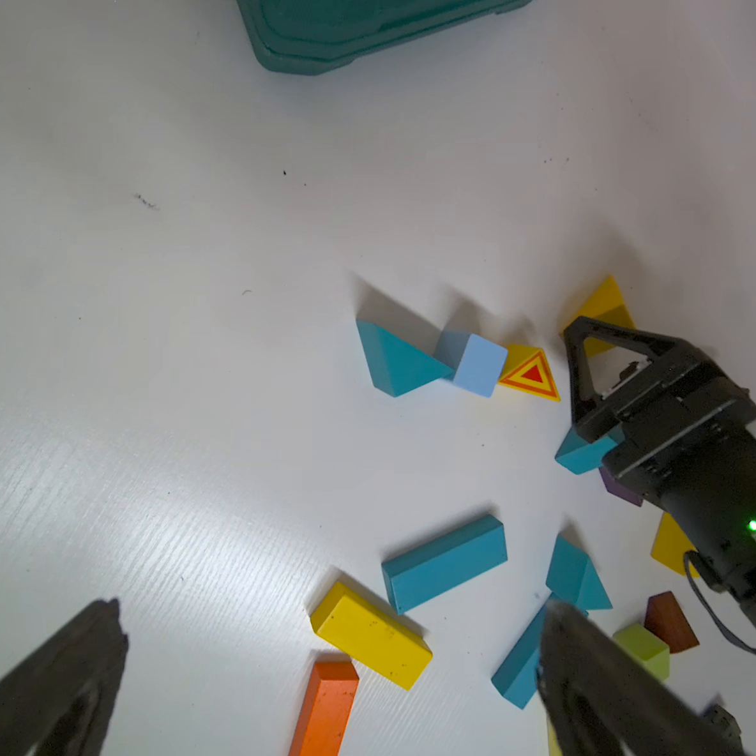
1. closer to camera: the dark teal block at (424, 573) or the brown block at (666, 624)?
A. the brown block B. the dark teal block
B
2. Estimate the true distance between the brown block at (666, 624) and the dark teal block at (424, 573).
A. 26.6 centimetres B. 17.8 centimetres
A
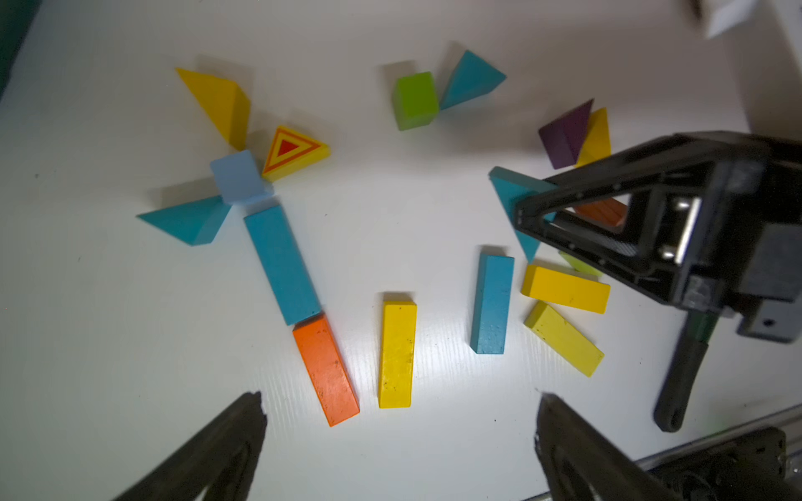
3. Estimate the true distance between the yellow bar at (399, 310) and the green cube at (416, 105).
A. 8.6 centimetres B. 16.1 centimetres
B
